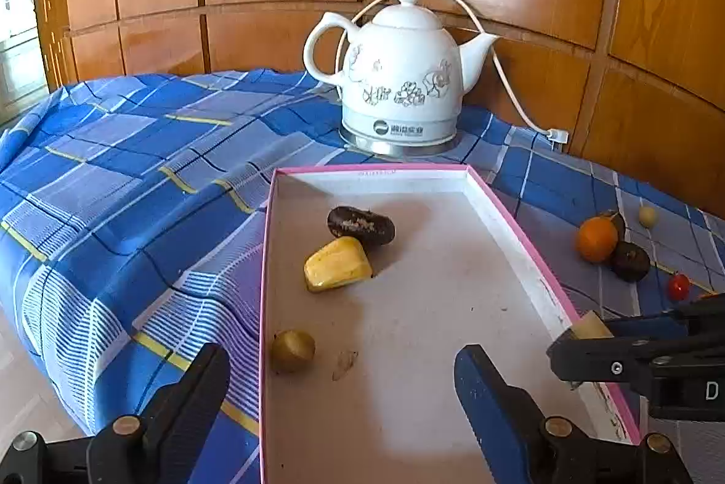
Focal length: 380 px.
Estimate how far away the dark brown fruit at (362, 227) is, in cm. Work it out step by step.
Physical size ≈ 4.9 cm
Edges: (328, 216), (393, 237)
Size in the image = √((393 − 328)² + (237 − 216)²) = 68 px
Distance = focal length × physical size / size in the image = 380 × 4.9 / 68 = 27.4 cm
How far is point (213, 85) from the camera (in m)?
0.67
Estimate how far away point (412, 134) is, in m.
0.41
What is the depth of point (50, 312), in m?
0.24
